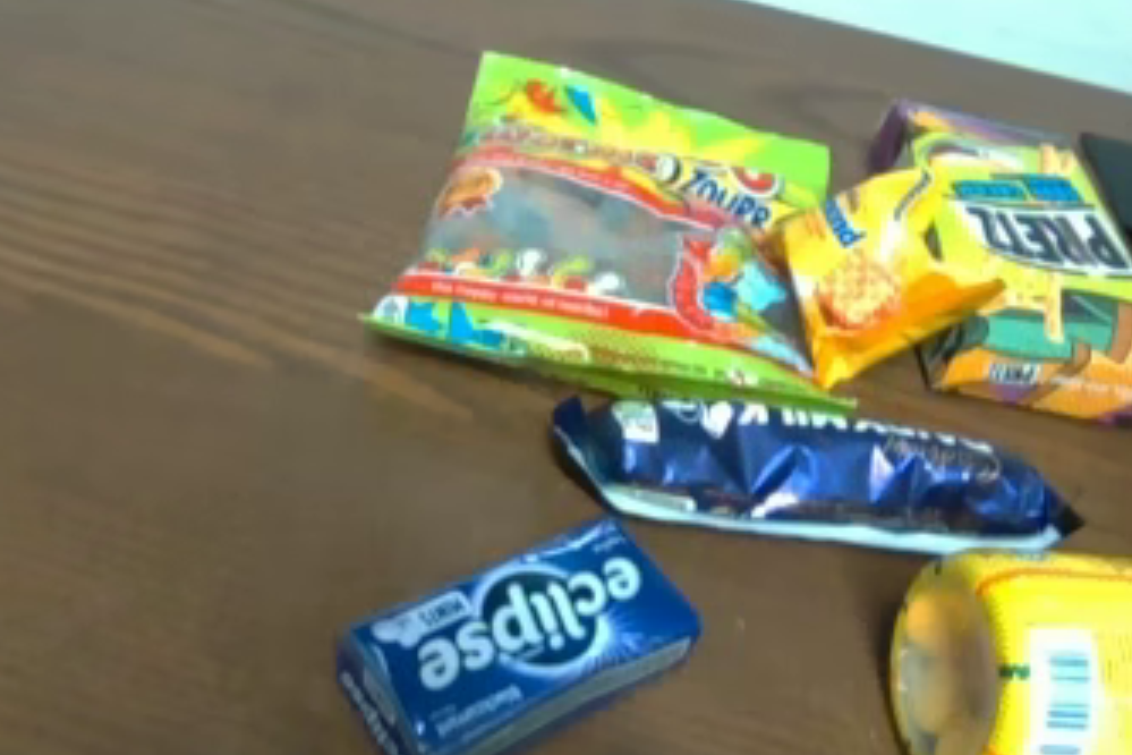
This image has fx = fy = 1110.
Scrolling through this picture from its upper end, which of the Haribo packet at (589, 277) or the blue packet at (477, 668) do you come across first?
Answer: the Haribo packet
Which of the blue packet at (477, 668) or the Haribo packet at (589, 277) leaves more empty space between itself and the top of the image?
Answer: the blue packet
